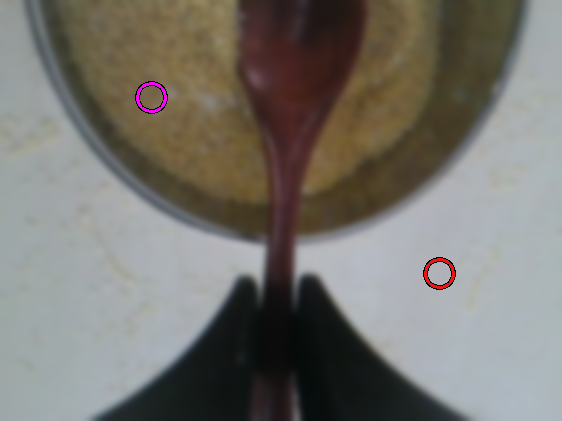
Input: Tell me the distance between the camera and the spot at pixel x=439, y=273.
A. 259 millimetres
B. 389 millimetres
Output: A
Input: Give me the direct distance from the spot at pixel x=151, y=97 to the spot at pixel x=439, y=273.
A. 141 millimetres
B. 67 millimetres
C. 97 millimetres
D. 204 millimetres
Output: D
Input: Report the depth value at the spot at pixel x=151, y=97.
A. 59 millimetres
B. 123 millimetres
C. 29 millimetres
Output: B
